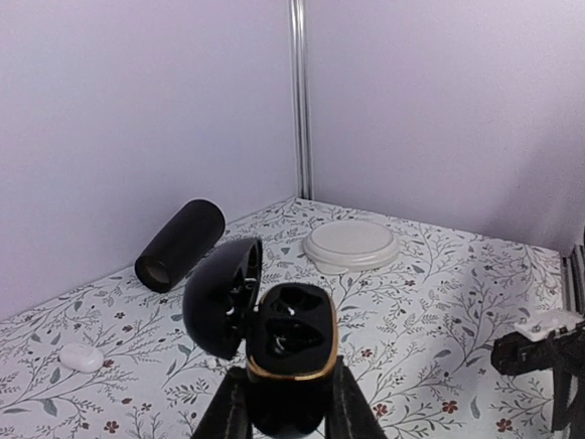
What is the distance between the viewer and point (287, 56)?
0.851 metres

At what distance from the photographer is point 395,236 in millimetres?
637

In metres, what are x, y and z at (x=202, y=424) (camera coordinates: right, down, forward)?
(-0.019, 0.045, 0.064)

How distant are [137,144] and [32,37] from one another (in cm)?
27.8

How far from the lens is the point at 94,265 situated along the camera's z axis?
55.5 centimetres

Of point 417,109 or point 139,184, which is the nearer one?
point 139,184

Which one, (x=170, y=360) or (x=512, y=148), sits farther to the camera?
(x=512, y=148)

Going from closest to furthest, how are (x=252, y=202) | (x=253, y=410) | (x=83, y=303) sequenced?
1. (x=253, y=410)
2. (x=83, y=303)
3. (x=252, y=202)

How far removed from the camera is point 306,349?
77 mm

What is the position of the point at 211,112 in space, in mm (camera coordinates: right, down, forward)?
(-174, -231, 703)

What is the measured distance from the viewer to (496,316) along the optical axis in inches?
16.43

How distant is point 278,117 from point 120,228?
19.38 inches

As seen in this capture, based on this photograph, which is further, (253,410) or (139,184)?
(139,184)

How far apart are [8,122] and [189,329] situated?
546 mm

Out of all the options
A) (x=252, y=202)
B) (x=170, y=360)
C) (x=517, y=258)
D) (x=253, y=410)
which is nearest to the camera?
(x=253, y=410)

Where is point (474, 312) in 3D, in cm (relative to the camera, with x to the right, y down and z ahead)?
(26.1, 13.5, 43.4)

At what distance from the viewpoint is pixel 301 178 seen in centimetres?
98.3

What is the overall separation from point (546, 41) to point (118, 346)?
2.983 feet

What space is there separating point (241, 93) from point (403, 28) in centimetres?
40.9

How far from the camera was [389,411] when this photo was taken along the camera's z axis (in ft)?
0.990

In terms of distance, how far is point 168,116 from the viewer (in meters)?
0.622

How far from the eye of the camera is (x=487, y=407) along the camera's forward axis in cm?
28.1

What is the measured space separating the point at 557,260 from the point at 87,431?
784mm
